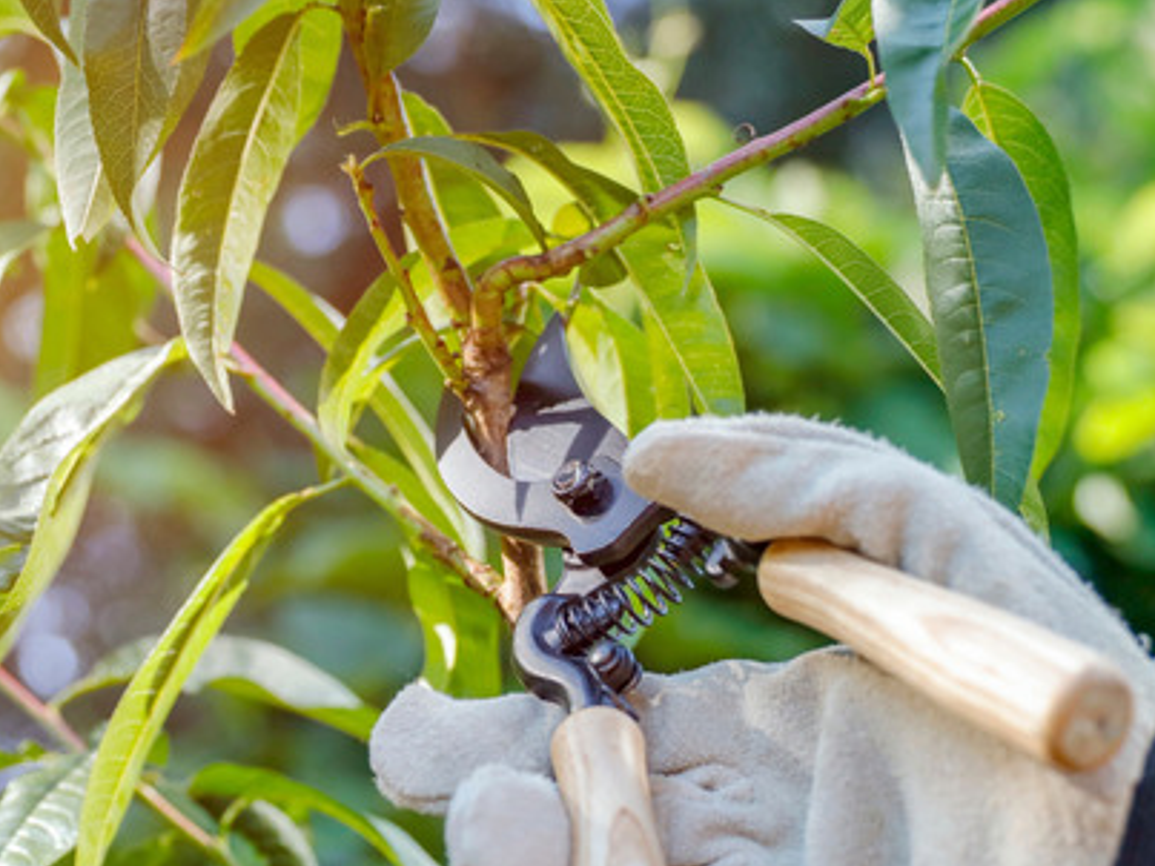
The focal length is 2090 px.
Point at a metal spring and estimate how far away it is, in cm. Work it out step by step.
Position in the image: (637, 589)
Opposite edges: (560, 646), (712, 534)
Apparent size = √((712 − 560)² + (646 − 534)²) = 189 px
True size ≈ 4.8 cm
Distance = focal length × true size / apparent size = 2090 × 4.8 / 189 = 53.1 cm
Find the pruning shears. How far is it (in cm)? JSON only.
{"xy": [611, 744], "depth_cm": 49.5}
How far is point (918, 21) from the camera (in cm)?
46.3
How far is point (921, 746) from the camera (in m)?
0.511
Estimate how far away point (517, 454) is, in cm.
56.6
